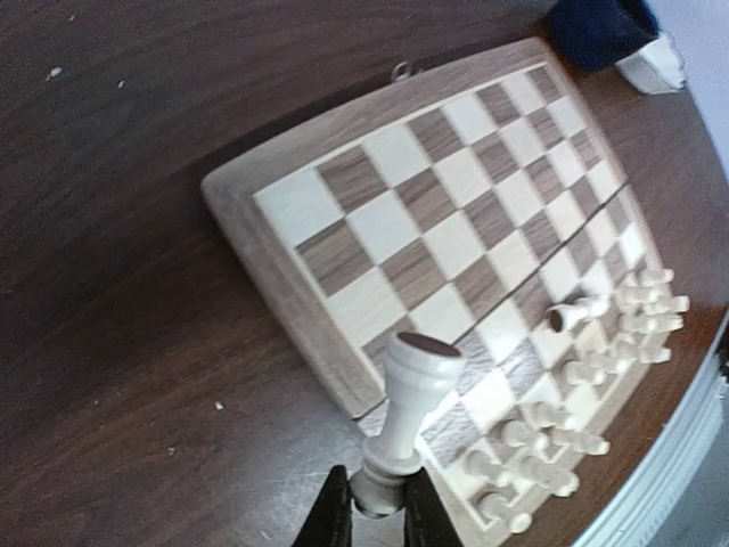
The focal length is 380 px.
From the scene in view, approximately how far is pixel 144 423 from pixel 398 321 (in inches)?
5.86

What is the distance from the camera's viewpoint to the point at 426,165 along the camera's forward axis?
0.685ft

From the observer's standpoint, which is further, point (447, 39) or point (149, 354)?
point (447, 39)

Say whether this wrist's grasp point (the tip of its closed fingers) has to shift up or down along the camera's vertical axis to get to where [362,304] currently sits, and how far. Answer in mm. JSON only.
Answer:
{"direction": "up", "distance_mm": 43}

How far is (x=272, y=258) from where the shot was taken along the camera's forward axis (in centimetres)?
17.8

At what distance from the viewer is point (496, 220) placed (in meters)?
0.221

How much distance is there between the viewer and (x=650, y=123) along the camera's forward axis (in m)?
0.344

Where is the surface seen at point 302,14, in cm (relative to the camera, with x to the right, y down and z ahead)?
(-5.0, -18.6, 21.7)

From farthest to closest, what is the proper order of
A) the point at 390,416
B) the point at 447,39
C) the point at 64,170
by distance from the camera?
1. the point at 447,39
2. the point at 64,170
3. the point at 390,416

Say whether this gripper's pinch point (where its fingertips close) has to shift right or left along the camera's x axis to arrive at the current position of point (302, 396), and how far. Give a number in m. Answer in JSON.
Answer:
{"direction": "left", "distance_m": 0.041}

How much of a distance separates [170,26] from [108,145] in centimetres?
9.1

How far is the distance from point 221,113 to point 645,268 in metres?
0.339

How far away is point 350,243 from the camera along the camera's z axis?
0.627 feet

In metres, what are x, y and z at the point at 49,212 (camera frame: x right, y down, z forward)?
(-0.184, -0.041, 0.160)

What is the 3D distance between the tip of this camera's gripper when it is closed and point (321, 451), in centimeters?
12.1

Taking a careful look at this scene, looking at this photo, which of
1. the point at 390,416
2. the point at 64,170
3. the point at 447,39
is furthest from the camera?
the point at 447,39

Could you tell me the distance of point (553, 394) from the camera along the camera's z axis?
0.748 feet

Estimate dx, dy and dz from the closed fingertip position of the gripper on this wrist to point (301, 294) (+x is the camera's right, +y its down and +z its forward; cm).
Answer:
(-3.7, -4.8, 8.8)

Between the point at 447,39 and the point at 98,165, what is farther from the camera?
the point at 447,39

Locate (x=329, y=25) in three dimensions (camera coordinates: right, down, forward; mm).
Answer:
(-32, -178, 222)

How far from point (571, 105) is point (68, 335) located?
37.7 cm

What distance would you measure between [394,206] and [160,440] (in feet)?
0.591

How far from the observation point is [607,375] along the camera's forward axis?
24.9 cm

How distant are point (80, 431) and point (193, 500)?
0.075 metres

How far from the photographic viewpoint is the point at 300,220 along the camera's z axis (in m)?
0.184

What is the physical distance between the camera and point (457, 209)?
0.213 meters

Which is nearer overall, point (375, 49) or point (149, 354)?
point (149, 354)
